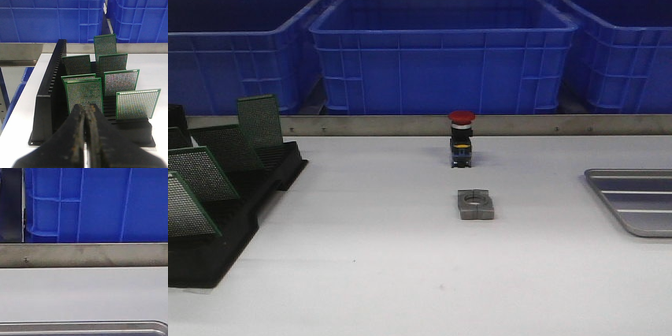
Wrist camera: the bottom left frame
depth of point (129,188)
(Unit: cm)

56.7

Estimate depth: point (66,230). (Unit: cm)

59.5

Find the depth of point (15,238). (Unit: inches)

23.6

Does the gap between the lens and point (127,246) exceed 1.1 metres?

no

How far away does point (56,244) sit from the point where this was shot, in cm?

59.4

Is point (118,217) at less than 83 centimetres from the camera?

yes

